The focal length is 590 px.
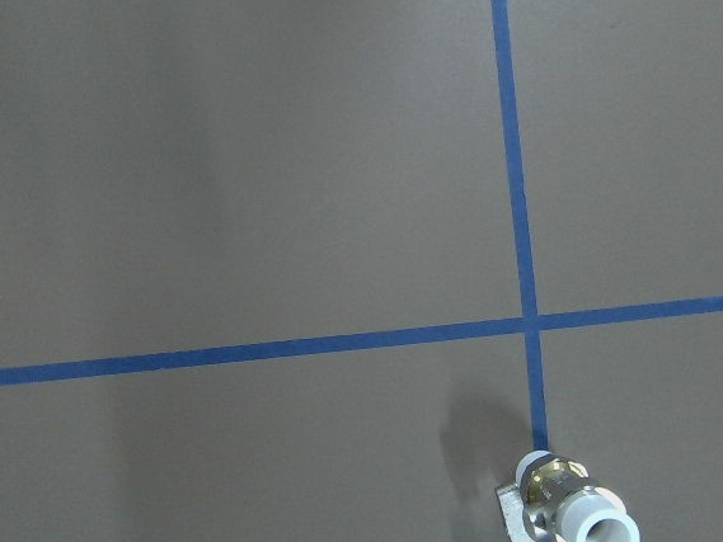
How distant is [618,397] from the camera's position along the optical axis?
385 mm

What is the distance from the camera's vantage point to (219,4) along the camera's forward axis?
0.368m

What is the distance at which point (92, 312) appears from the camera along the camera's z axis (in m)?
0.366

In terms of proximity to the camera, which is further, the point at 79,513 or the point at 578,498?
the point at 79,513

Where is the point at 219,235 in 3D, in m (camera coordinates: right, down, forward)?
(-0.088, -0.022, 0.369)

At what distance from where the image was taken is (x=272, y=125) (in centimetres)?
37.0

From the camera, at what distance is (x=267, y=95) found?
1.214ft

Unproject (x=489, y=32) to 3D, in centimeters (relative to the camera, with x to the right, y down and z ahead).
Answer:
(8.2, -15.3, 37.9)

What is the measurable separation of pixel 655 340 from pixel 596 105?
160 mm

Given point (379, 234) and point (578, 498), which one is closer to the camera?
point (578, 498)

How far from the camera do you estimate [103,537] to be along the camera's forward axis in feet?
1.200

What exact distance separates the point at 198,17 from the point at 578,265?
0.286 meters

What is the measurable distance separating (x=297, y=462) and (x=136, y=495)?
0.333ft

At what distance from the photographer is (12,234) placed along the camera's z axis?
36.5 cm

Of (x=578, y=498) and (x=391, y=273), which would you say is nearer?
(x=578, y=498)

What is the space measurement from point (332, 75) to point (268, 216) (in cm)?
9.7

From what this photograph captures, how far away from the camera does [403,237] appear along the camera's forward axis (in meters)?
0.376

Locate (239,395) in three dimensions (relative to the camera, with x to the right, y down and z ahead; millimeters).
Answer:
(-76, 78, 370)

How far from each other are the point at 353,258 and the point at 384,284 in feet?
0.085

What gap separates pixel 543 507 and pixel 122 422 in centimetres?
25.5

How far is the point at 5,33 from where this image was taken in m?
0.361
